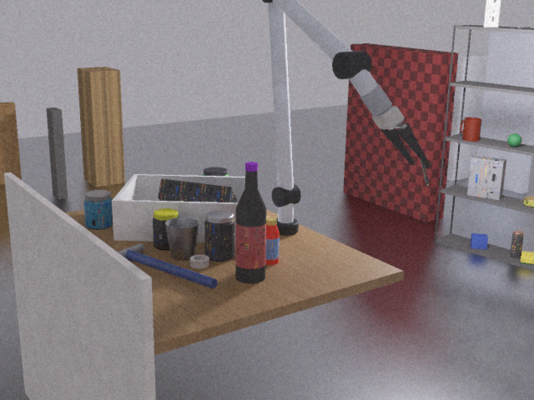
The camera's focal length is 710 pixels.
Q1. Could you work out the distance between the hammer at column 166, row 267 and the bottle at column 250, row 231 (metres)? Tell me briefly.
A1. approx 0.25 metres

Q2. For the point at column 407, row 88 and the bottle at column 250, row 231, whose distance to the camera is larger? Answer in a sentence.
A2. My answer is the point at column 407, row 88.

Q3. How far apart, point to point, are the point at column 407, row 88 and the cup at column 182, row 237 (metres)? Tell me briefly.
A3. 2.59 metres or so.

